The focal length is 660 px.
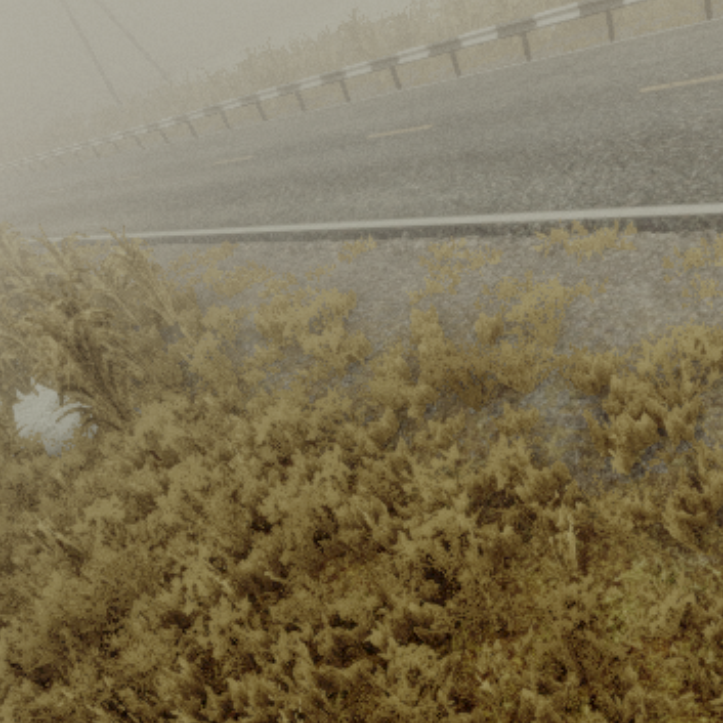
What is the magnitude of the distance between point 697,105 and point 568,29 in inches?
342

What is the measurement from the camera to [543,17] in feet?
46.6

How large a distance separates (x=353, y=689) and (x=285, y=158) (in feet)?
43.5

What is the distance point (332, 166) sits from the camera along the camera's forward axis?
43.8ft

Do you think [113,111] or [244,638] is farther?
[113,111]

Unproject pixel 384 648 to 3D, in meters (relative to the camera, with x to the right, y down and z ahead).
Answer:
(0.16, 1.90, 4.23)

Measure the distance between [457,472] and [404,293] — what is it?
3.30 metres

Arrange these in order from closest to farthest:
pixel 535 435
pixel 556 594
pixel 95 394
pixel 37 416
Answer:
pixel 556 594 < pixel 535 435 < pixel 95 394 < pixel 37 416

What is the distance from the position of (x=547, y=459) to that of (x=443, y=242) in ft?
15.0

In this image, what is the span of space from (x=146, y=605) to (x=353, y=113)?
14.4 metres

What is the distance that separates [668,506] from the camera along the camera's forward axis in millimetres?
3878

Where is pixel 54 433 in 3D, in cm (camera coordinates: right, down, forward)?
(-435, 105, 953)

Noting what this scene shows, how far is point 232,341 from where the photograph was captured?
9.07 metres

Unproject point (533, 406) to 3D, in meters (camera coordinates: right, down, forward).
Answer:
(1.49, 0.40, 5.55)

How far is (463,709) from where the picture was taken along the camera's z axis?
383cm

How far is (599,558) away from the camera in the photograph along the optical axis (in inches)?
169

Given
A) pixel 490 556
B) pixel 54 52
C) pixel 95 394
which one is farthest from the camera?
pixel 54 52

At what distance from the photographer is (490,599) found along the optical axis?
4.11 metres

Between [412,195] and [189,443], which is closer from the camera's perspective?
[189,443]

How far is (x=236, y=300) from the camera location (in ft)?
33.6

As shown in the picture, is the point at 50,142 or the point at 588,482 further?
the point at 50,142
